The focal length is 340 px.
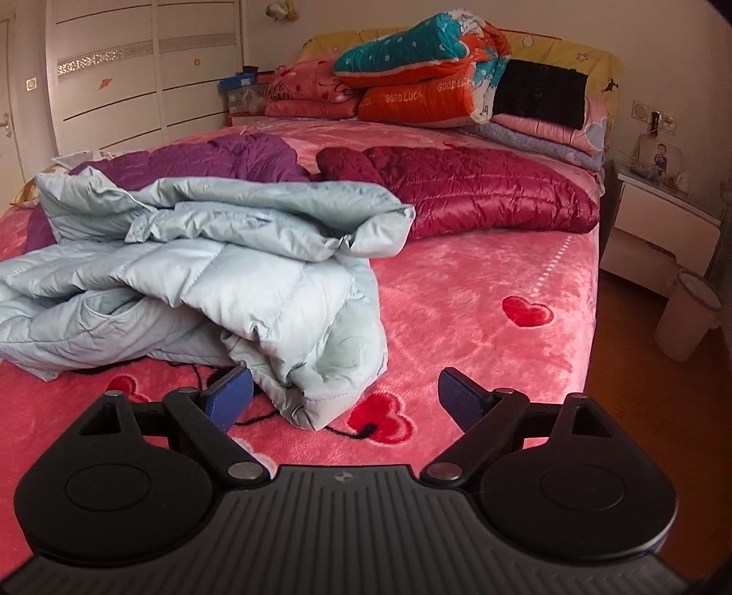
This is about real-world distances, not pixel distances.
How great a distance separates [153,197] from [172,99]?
2.265 m

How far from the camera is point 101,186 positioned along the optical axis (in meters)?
0.236

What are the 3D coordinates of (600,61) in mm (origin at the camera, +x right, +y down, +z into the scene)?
(1004, -963, 845)

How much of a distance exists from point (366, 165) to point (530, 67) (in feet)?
3.440

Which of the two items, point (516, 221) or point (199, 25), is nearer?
point (516, 221)

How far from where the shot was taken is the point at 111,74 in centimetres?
136.2

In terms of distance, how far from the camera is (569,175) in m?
0.811

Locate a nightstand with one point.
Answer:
(654, 224)

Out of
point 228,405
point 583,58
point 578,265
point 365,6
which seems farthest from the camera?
point 365,6

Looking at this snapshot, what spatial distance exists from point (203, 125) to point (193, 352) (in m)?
2.485

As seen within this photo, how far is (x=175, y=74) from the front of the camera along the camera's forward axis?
1.722 m

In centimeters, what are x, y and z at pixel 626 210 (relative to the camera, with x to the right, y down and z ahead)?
(96.9, -30.7, 89.0)

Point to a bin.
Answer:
(686,316)

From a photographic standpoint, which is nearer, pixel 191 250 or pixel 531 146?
pixel 191 250

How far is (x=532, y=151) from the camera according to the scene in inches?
39.96

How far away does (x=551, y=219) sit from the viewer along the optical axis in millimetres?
419

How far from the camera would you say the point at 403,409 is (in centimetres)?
21.8

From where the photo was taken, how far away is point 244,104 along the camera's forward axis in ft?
6.484

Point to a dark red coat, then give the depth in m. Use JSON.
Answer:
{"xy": [481, 183], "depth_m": 0.398}

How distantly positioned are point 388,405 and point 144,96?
2.463m
